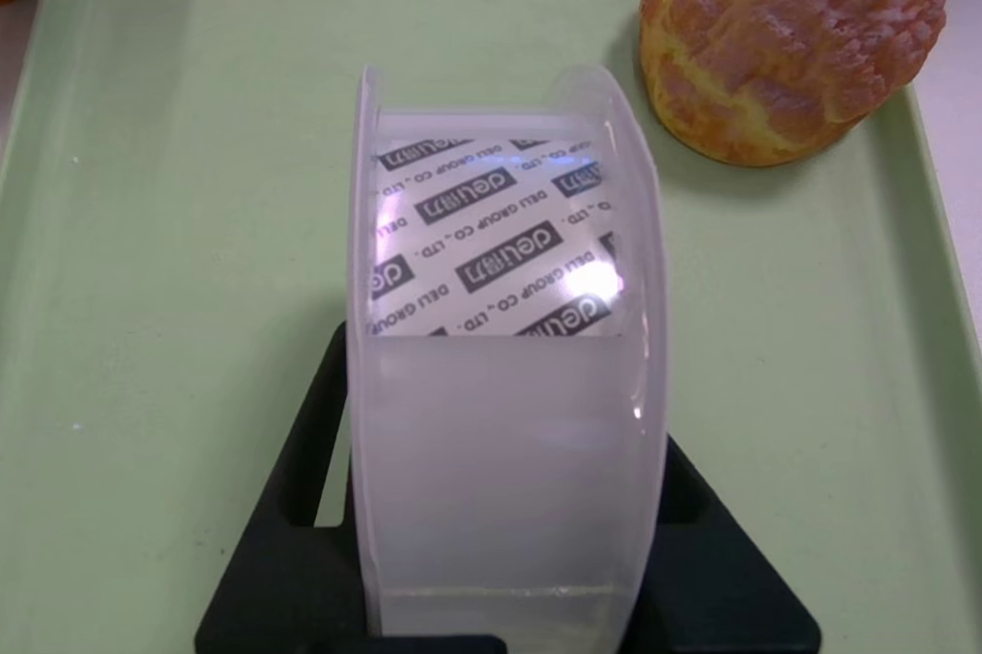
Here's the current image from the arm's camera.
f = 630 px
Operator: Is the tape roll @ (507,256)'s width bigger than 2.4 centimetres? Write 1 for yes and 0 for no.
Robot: 1
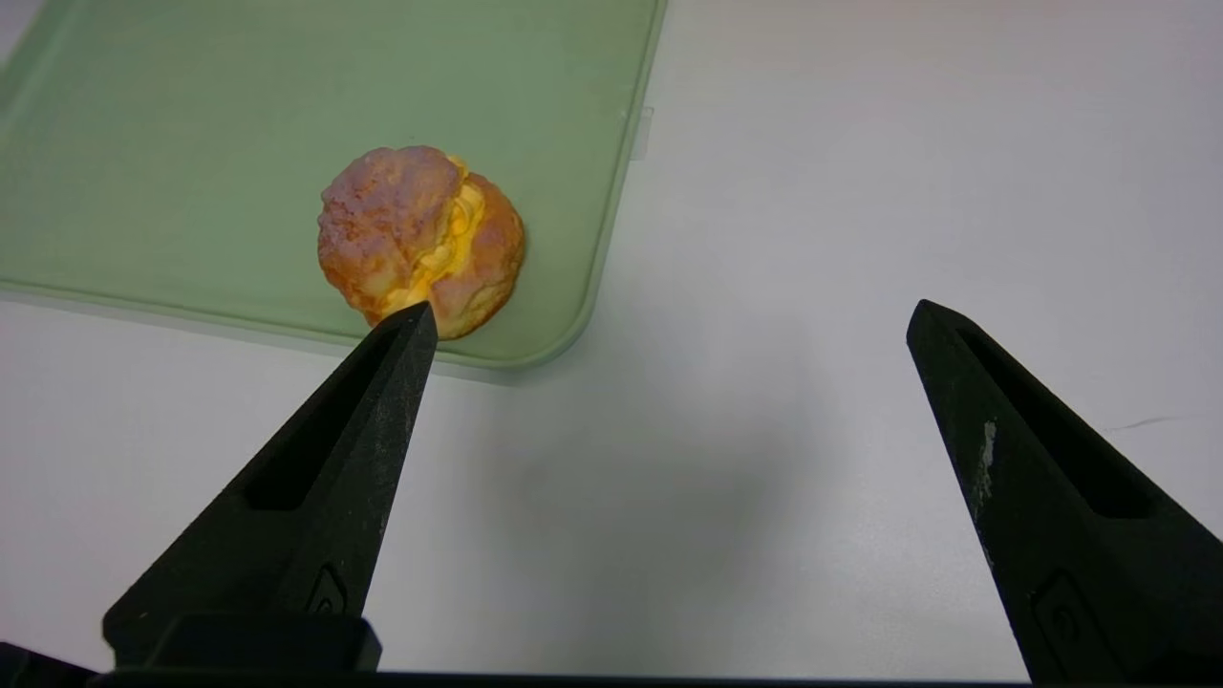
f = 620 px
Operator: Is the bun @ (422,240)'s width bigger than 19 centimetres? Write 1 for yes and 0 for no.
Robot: 0
